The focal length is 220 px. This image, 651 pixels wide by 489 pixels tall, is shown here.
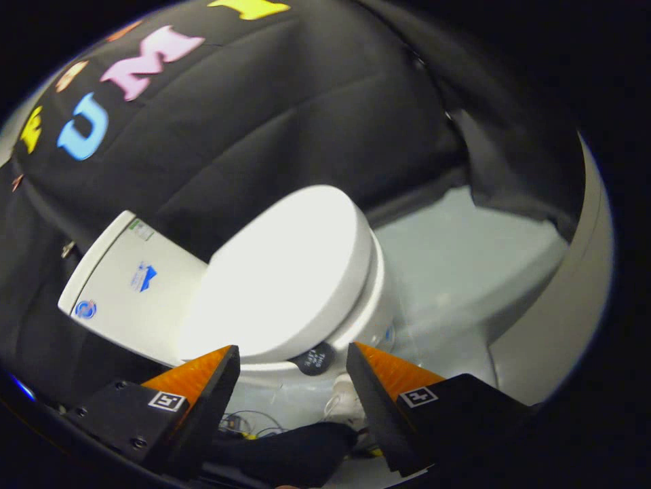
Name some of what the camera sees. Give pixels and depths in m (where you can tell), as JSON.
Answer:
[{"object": "small round dark sticker", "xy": [314, 358]}, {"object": "white shoe", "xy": [344, 404]}, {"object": "light curved wall", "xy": [573, 299]}, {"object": "tank", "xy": [132, 285], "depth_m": 0.363}]

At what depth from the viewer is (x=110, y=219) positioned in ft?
2.202

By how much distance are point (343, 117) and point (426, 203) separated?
17.18 inches

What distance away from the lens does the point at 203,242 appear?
33.21 inches

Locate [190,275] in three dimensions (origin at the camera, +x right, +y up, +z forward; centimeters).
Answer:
(-38.0, -9.9, 54.0)

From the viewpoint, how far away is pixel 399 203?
30.03 inches

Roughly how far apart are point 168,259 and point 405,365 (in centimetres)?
61.9

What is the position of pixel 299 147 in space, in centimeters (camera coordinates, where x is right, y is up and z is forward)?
(-7.0, 34.1, 61.7)

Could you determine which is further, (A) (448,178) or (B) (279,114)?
(A) (448,178)

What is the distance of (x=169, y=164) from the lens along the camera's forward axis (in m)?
0.580

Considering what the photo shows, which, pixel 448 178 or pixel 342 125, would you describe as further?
pixel 448 178

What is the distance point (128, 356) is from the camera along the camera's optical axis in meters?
0.699

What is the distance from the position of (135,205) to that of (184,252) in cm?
43.1

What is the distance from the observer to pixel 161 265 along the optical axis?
0.467 meters

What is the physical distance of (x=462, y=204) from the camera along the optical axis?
0.580 m

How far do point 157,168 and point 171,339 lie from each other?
65.2 cm

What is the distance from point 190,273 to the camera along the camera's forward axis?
54.6 centimetres

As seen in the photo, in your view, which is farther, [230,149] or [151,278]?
[230,149]
